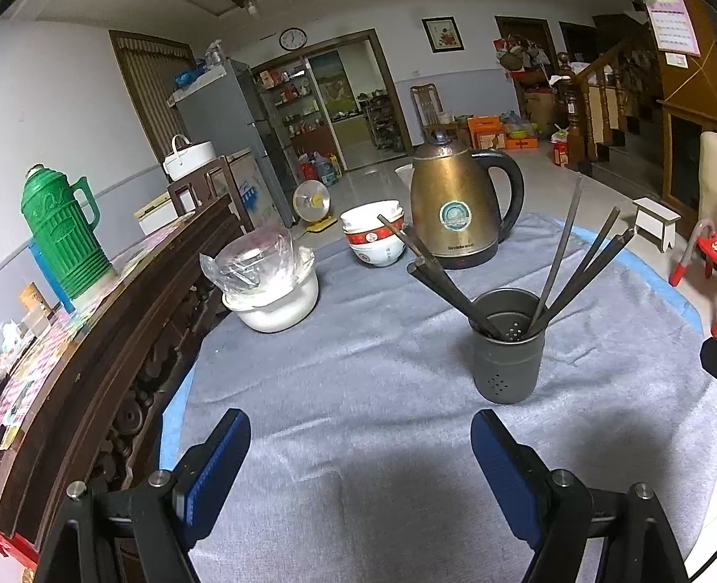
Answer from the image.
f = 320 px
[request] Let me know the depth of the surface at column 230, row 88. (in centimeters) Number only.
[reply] 226.7
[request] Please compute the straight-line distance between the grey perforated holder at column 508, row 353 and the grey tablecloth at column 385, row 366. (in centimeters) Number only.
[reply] 18.6
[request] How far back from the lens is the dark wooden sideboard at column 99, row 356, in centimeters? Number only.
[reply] 36.4
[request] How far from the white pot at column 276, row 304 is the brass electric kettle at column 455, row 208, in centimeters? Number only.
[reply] 33.0
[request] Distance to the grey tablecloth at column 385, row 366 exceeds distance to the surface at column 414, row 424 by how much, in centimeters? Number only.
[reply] 9.0
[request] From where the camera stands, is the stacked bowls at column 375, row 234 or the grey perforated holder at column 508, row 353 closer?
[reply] grey perforated holder
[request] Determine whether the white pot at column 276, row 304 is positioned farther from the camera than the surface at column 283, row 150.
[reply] nope
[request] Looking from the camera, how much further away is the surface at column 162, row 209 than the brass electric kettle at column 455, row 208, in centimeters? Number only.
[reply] 103.3
